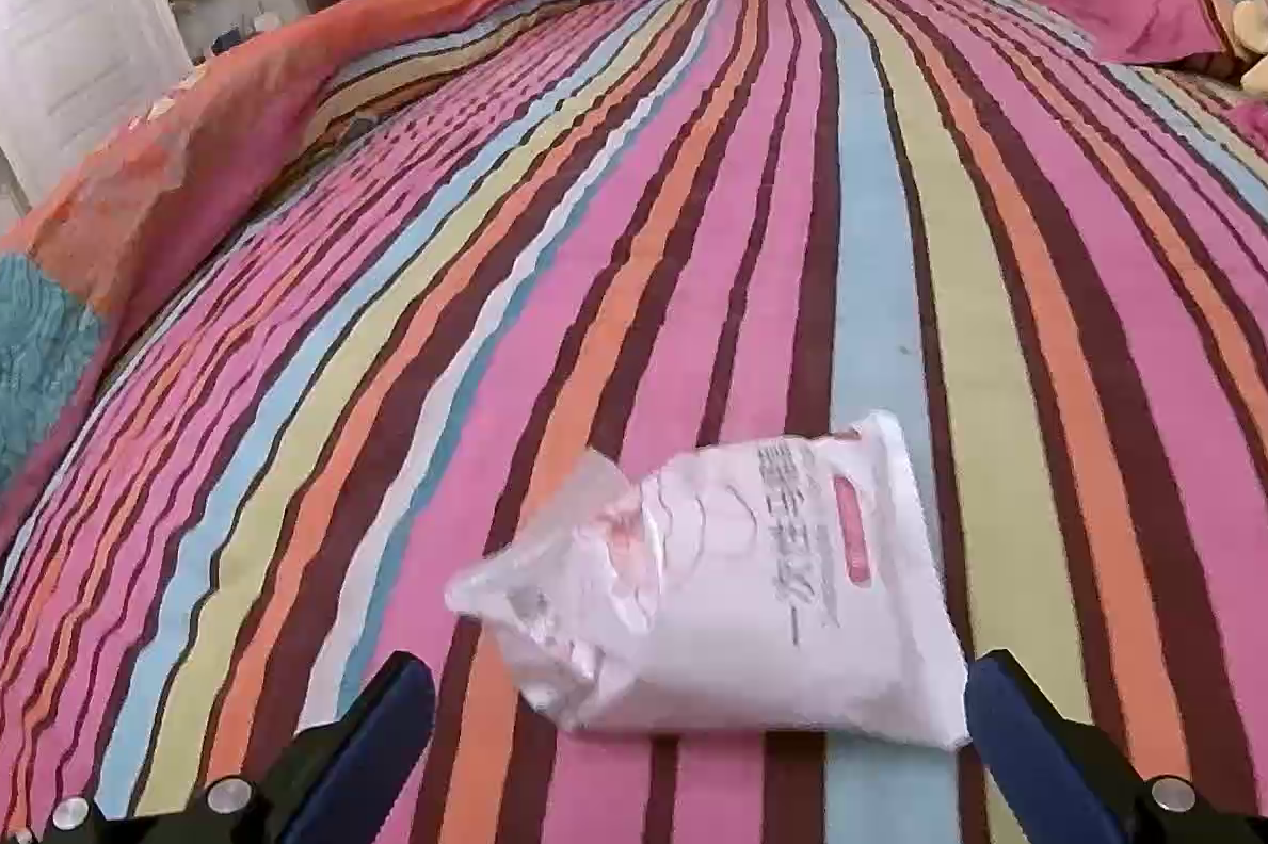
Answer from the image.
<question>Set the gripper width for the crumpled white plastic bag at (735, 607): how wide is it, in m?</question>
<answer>0.064</answer>
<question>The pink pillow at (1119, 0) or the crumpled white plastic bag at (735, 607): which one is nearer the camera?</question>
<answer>crumpled white plastic bag</answer>
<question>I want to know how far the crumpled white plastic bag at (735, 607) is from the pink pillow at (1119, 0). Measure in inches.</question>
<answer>31.4</answer>
